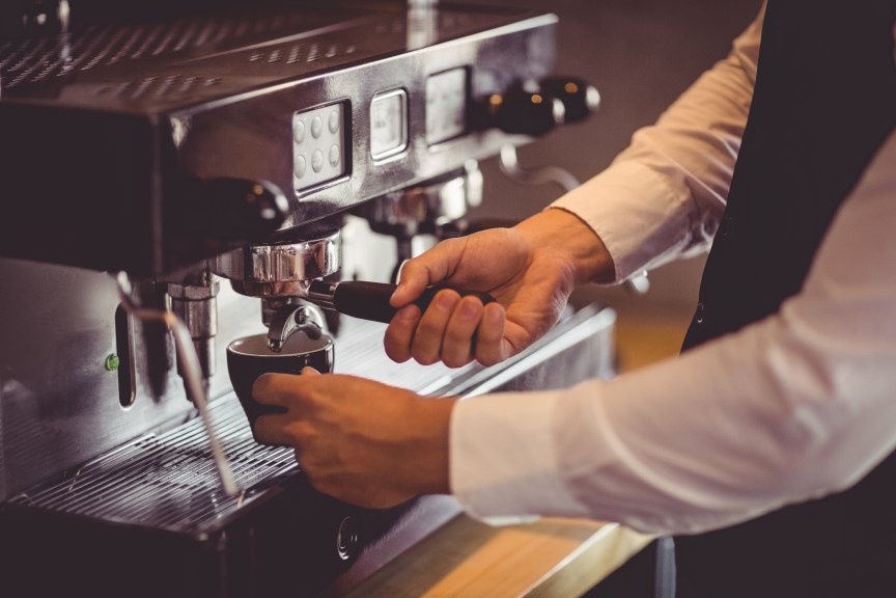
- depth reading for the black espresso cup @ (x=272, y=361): 1168 millimeters
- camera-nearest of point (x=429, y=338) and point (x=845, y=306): point (x=845, y=306)
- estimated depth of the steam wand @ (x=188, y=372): 1041 millimeters
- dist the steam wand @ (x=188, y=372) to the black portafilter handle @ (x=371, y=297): 161 millimeters
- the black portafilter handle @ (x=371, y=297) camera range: 1163 millimeters
